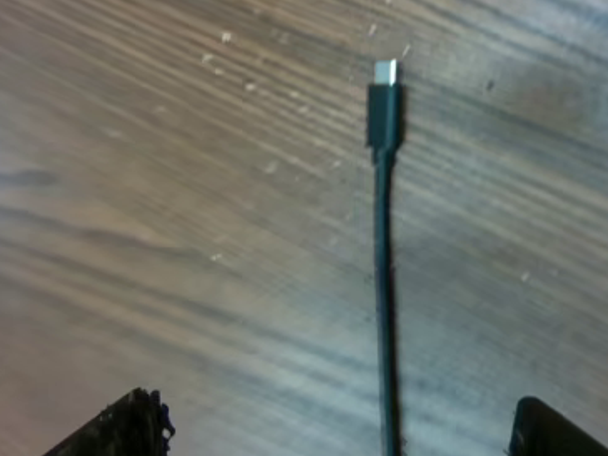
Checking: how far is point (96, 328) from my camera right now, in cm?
roughly 24.2 centimetres
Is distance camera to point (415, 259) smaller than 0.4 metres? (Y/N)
Y
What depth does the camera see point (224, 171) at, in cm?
roughly 20.2 centimetres
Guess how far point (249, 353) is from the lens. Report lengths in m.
roughly 0.211 metres
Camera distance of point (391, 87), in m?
roughly 0.165 metres
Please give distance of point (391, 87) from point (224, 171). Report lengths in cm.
roughly 7.0 centimetres
